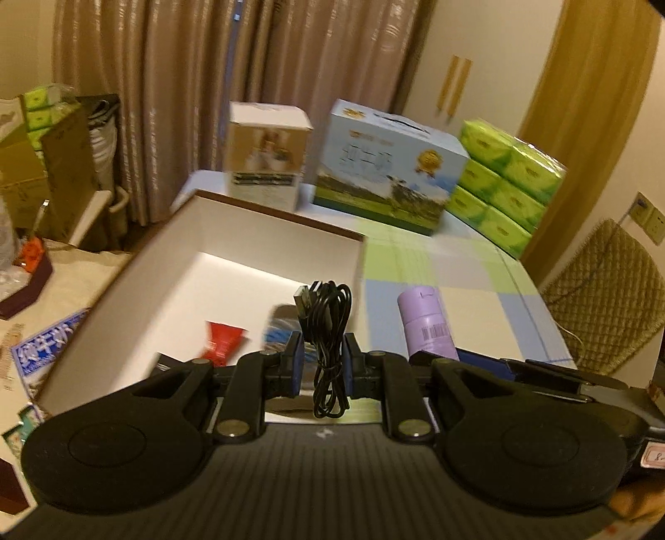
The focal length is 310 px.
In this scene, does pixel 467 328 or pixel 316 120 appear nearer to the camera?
pixel 467 328

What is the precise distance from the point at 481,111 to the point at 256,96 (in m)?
0.941

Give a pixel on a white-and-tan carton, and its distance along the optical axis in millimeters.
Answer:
(268, 160), 499 millimeters

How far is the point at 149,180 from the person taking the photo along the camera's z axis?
4.615ft

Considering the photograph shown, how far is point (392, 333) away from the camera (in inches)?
17.43

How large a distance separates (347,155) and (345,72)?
0.911m

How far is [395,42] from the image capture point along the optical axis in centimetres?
110.3

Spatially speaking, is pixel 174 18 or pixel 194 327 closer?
pixel 194 327

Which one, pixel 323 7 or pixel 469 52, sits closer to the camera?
pixel 469 52

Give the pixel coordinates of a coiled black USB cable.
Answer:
(328,328)

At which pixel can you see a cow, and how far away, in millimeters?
(407, 196), 596 millimeters

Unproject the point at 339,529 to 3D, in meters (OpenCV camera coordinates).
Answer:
(0.002, 0.041, 0.035)

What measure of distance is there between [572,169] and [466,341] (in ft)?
2.295

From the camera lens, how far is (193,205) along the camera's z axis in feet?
1.307

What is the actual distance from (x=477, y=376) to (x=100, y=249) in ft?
4.953

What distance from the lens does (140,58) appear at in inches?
38.23

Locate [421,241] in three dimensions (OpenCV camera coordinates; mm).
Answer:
(204, -49, 632)

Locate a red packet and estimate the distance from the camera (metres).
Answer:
[223, 343], 0.340 metres

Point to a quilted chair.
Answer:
(603, 290)

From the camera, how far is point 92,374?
9.21 inches

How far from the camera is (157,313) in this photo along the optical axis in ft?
1.215

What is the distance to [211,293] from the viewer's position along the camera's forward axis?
0.419 meters
